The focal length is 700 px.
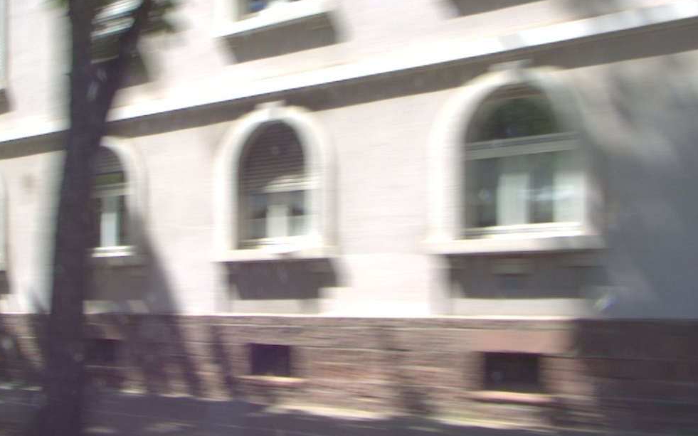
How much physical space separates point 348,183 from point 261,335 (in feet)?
7.26

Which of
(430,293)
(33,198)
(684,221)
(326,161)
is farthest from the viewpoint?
(33,198)

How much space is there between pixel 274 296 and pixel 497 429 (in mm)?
3261

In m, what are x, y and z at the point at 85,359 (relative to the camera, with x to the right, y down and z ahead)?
(-2.06, 1.05, 5.17)

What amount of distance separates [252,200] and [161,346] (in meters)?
2.41

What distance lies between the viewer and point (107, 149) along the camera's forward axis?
5.64 m

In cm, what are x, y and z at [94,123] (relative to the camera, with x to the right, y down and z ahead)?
(-198, -73, 531)

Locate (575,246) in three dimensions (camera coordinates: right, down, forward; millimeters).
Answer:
(2323, 315, 7892)

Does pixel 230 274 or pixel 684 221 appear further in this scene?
pixel 230 274

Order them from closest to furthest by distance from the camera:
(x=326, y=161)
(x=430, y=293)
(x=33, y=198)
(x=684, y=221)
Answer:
(x=684, y=221)
(x=430, y=293)
(x=326, y=161)
(x=33, y=198)

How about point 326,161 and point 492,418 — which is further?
point 326,161

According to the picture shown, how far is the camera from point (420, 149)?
8668 mm

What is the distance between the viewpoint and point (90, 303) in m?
5.26

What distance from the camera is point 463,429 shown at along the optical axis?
24.7 ft

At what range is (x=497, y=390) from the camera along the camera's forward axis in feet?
26.7

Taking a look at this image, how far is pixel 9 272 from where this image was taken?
11.2 metres

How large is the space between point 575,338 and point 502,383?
917 mm

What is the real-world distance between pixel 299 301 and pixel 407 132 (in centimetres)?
241

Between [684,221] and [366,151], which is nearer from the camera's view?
[684,221]

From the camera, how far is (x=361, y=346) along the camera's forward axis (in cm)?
864

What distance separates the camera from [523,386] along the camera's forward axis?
26.4 feet

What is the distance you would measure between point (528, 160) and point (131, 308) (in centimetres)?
579

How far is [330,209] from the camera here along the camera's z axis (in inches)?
355
